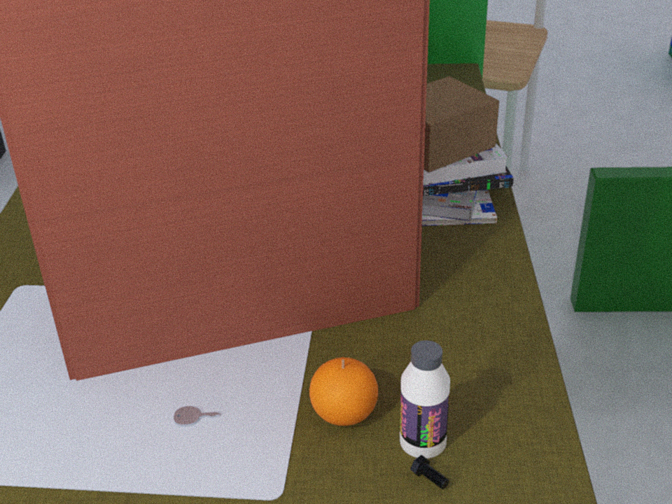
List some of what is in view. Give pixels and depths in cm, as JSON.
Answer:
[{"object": "box", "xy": [457, 122], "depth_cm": 123.4}, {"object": "bottle", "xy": [424, 402], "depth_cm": 85.9}]

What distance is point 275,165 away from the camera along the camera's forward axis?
3.066ft

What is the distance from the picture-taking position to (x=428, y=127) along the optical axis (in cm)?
121.1

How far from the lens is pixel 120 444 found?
928 mm

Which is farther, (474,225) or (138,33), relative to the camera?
(474,225)

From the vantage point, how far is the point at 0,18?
77.5 cm

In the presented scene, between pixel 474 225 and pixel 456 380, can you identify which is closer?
pixel 456 380

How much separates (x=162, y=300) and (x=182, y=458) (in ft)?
0.586

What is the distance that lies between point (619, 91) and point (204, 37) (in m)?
2.696

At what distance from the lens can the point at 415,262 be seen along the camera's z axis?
1062 millimetres

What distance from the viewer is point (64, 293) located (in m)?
0.944

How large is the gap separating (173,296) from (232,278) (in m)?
0.069

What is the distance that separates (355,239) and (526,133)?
1.812 metres

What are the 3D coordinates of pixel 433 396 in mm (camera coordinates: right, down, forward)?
(94, 140, 855)

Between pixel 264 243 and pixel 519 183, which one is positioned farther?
pixel 519 183

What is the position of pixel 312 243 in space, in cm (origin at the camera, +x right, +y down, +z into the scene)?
(-2.7, -0.9, 100.4)

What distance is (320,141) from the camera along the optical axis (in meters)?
0.935

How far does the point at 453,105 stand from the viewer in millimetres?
1253
